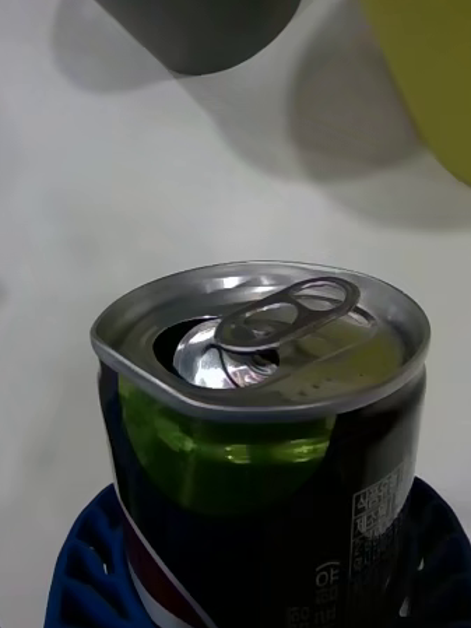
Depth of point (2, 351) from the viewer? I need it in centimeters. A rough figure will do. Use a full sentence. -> Point (2, 351) has a depth from the camera of 46 cm.
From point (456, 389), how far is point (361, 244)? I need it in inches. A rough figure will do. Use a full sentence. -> Taking depth into account, point (456, 389) and point (361, 244) are 4 in apart.
